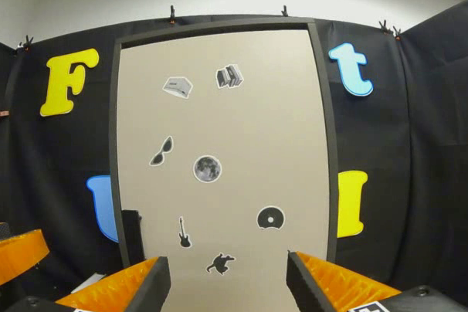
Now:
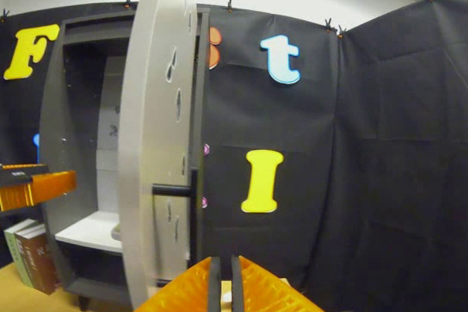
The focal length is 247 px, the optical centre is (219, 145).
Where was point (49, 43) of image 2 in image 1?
[89, 71]
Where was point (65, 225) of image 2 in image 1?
hidden
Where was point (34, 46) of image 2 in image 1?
[70, 76]
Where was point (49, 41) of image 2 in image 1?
[88, 68]
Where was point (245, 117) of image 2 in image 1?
hidden
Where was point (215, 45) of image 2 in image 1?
hidden
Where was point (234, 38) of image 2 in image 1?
hidden
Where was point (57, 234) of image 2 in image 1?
hidden
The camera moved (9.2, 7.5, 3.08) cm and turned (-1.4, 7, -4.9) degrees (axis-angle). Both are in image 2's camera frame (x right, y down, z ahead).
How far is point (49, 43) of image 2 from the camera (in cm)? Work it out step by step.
Match in image 1: (89, 71)
Lens distortion: too large to triangulate
Estimated depth ~ 78.7 cm
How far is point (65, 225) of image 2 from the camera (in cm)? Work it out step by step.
Match in image 1: hidden, so can't triangulate
Estimated depth ~ 51.3 cm
